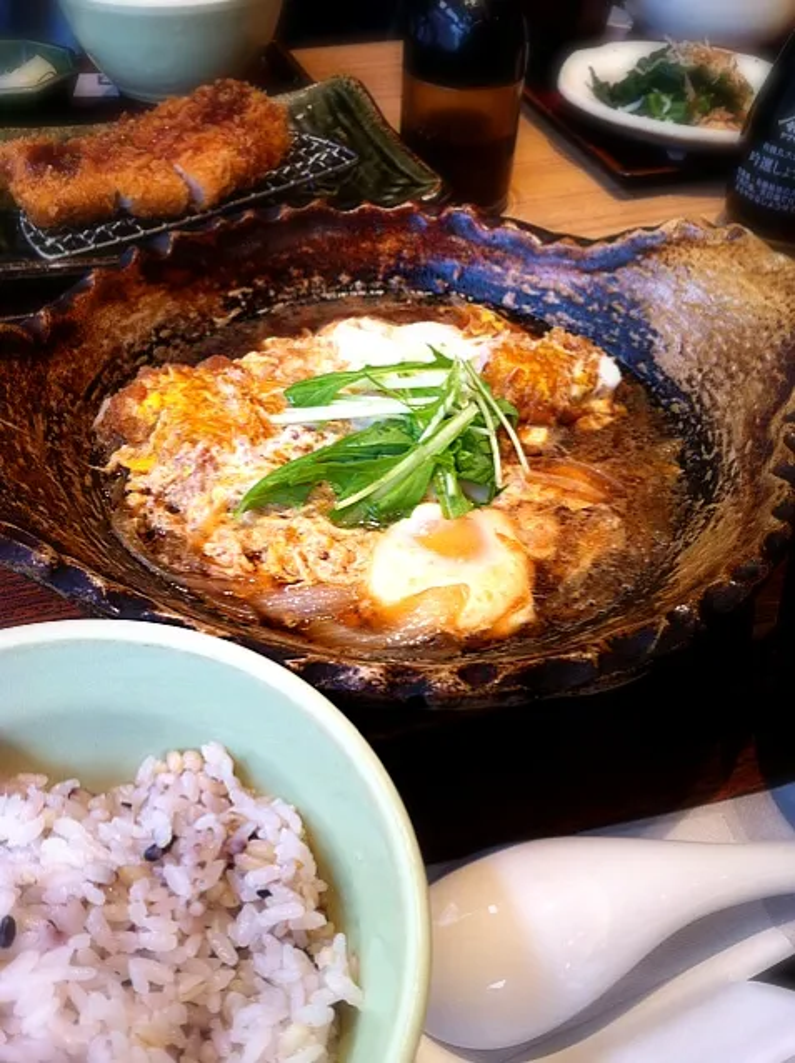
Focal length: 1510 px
Operator: Sanity check: how long is the green herb garnish at <397, 445> really? (in centimeters) Return JSON.
Robot: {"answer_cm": 9.5}
Operator: Can I get the width of the egg in pot? (in centimeters) Return JSON.
Robot: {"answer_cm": 5.2}
Operator: Give the depth of the white oval plate at <639, 124> relative to the camera. (in centimeters) Return JSON.
Robot: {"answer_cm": 74.3}
Operator: Estimate how far from the lens the green herb garnish at <397, 445> is. (in centimeters) Return JSON.
Robot: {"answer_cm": 51.5}
Operator: How far away does the egg in pot sit from the point where this was shot? (in centimeters) Return JSON.
Robot: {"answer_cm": 48.3}
